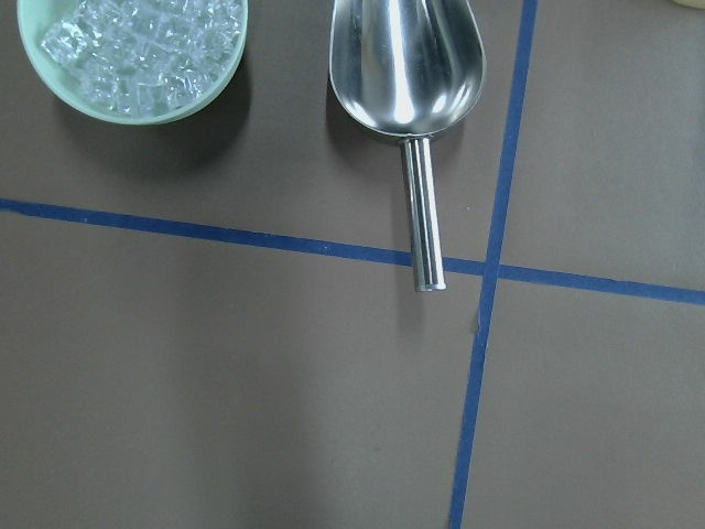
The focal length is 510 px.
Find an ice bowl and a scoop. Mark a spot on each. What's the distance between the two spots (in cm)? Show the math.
Ice bowl: pixel (132, 55), depth ≈ 31.9 cm
Scoop: pixel (410, 77), depth ≈ 33.4 cm
Difference in the image plane ≈ 17.6 cm
Depth difference = 33.4 − 31.9 = 1.5 cm
Straight-line distance = √(difference in the image plane² + depth difference²) = √(17.6² + 1.5²) = 17.7 cm
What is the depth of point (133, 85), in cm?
31.7
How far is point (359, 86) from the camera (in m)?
0.331
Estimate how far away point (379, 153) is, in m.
0.360
